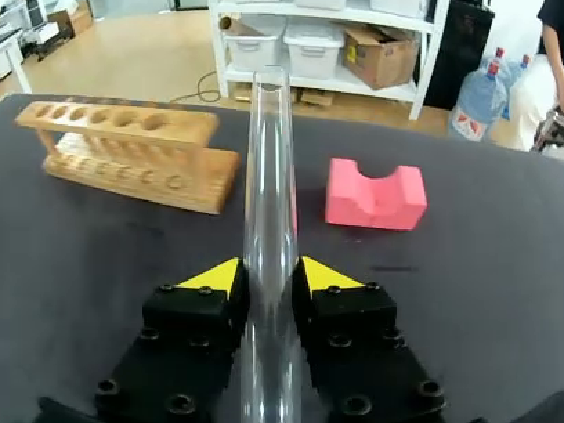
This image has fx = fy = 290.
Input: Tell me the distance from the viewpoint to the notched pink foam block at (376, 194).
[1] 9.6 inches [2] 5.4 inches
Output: 1
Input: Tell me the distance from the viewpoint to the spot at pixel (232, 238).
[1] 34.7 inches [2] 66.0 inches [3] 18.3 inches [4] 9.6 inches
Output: 4
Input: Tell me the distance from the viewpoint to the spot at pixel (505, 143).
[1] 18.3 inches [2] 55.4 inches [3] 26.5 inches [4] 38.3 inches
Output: 2
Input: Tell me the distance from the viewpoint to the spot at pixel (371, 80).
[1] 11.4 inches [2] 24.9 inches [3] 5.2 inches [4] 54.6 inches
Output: 4
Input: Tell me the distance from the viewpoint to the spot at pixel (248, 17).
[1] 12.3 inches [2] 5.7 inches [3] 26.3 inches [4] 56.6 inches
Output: 4
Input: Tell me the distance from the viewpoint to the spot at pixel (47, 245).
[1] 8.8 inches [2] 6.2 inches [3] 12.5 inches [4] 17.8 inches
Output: 1
